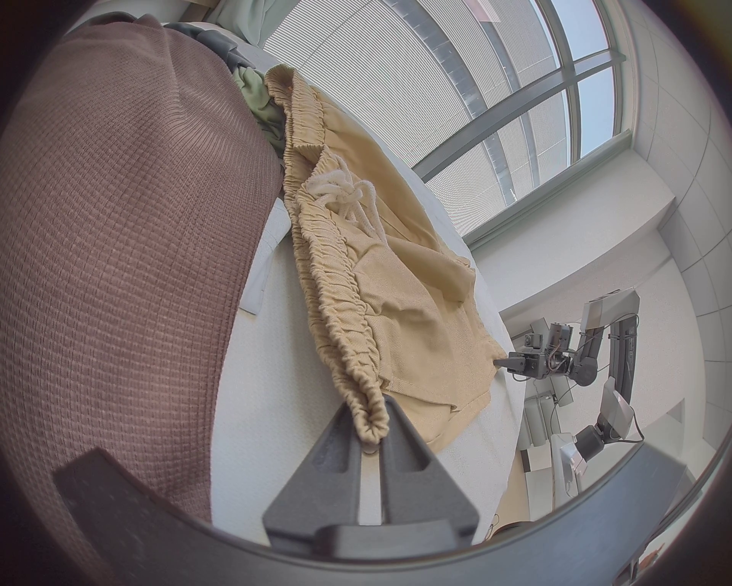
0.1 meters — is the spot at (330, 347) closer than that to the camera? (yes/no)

Yes

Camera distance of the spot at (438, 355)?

0.146 meters

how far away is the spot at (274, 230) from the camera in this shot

0.102 meters

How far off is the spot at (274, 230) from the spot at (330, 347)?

0.071 meters

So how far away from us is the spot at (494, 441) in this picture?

0.219 meters

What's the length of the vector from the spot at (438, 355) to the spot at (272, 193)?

0.163 meters

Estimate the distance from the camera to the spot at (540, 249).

1.549 meters

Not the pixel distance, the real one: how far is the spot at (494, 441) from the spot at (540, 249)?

2.163 meters

